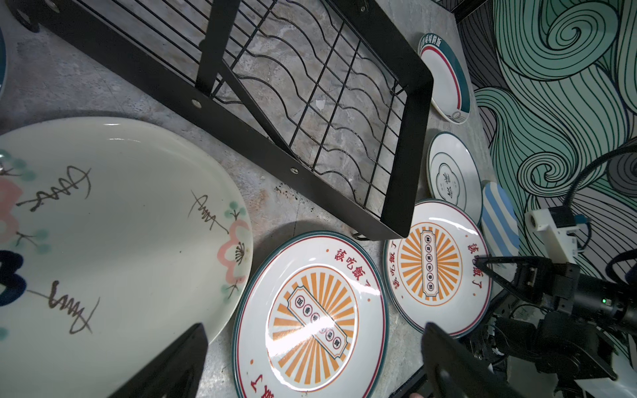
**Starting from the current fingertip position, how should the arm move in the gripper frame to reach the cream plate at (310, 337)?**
left: 0.2 cm, down: 15.4 cm and forward: 10.4 cm

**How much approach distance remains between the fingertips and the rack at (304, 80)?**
28.2 cm

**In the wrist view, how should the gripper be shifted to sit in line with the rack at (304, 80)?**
left: 1.0 cm and up: 9.2 cm

